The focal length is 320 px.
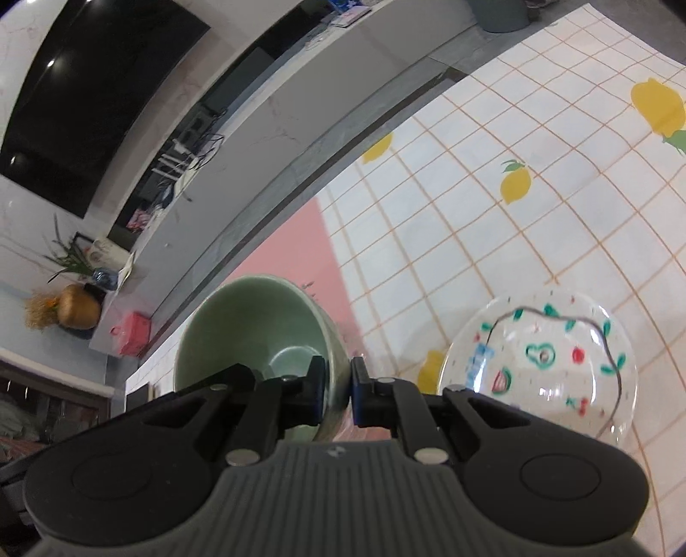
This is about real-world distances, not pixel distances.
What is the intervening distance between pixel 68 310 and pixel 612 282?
8.163 feet

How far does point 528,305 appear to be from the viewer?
20.4 centimetres

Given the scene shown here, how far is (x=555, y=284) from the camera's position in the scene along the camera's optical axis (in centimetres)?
20.3

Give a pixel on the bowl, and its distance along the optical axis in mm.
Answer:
(253,325), 162 mm

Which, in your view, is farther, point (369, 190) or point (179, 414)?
point (369, 190)

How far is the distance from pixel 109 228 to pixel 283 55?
1378 mm

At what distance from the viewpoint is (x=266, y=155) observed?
130.0 cm

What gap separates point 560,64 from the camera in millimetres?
243

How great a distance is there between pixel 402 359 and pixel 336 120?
1.269m

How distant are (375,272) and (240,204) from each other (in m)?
1.305

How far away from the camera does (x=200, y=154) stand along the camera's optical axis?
1.319 m

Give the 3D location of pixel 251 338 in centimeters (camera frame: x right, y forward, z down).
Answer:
(-4.6, 16.5, 2.6)

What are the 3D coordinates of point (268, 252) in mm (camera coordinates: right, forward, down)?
(-100, 452, -54)

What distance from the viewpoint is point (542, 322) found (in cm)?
19.5

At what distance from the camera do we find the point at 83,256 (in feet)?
5.031

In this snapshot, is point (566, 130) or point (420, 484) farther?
point (566, 130)

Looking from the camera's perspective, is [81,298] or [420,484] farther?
[81,298]

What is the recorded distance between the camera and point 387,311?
0.959 ft
